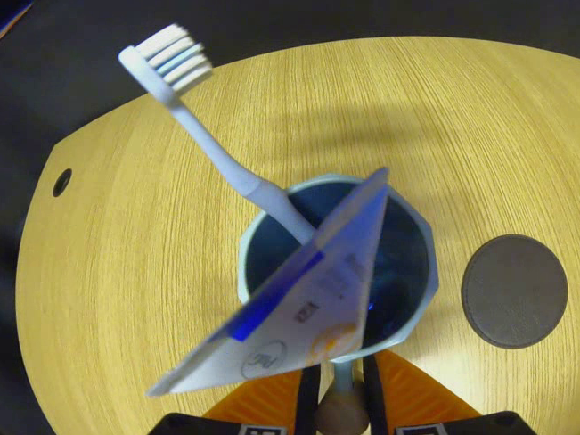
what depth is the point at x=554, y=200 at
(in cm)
17.4 cm
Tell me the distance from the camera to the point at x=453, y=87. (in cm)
24.9 cm
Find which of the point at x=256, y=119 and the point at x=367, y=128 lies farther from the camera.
the point at x=256, y=119
